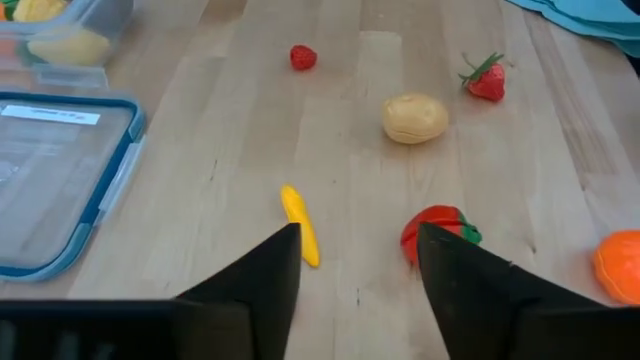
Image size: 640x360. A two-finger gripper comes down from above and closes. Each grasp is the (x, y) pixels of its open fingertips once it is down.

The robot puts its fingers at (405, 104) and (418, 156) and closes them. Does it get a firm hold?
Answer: Yes

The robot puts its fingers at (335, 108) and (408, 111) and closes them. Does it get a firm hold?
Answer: No

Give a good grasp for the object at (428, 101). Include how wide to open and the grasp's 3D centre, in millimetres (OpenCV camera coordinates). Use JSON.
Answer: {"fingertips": [[373, 128], [449, 128]], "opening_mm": 64, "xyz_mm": [76, -47, 276]}

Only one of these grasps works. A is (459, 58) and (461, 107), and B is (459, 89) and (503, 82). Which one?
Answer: B

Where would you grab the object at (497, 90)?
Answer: [[469, 68], [493, 106]]

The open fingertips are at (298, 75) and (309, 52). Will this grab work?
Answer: Yes

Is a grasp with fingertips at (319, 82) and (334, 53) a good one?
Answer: No

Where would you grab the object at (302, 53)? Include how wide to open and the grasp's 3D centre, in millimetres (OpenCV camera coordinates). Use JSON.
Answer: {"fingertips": [[282, 58], [326, 66]], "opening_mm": 47, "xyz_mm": [-19, -122, 326]}

